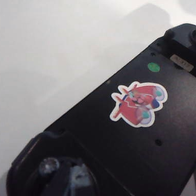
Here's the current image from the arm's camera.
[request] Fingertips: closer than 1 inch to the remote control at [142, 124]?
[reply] No
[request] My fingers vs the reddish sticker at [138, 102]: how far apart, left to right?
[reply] Probably 3.9 centimeters right.
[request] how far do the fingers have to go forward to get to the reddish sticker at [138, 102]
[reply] The reddish sticker at [138, 102]: 6.8 centimeters.
